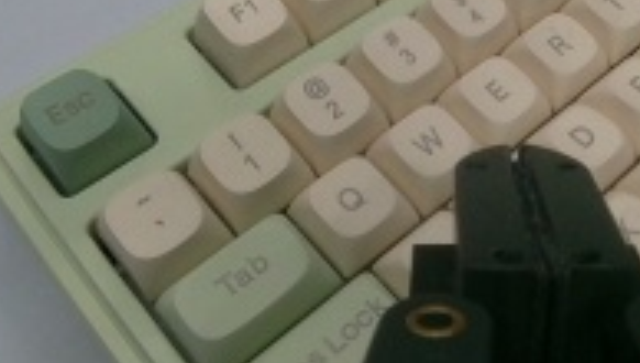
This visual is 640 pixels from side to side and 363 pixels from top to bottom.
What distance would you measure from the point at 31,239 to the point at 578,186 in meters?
0.10

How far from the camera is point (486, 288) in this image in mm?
71

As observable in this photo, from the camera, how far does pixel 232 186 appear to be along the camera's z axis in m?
0.13

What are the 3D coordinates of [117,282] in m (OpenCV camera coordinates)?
(-0.034, 0.017, 0.131)

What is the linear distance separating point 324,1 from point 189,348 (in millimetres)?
73

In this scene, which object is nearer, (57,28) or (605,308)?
(605,308)

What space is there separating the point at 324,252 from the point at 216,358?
2.5 cm

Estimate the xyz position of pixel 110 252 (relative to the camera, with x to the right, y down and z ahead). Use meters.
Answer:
(-0.036, 0.013, 0.136)

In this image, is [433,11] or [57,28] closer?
[433,11]

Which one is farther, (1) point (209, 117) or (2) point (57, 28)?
(2) point (57, 28)

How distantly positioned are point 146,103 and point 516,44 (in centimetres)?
7.6

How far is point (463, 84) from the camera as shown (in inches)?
5.55

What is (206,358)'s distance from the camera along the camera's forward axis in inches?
4.73

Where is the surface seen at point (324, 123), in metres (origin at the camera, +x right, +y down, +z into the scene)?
(0.001, -0.011, 0.135)

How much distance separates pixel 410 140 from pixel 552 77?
0.111 feet

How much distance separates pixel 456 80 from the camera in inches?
5.59

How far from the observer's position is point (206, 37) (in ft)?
0.49

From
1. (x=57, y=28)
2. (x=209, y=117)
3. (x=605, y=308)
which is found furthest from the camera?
(x=57, y=28)

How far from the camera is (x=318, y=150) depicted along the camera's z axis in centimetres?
13.6

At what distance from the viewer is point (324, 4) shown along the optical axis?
0.15 metres

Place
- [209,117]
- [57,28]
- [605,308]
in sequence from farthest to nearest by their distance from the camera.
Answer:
[57,28]
[209,117]
[605,308]

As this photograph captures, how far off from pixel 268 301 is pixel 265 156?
1.06 inches

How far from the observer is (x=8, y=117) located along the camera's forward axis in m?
0.15
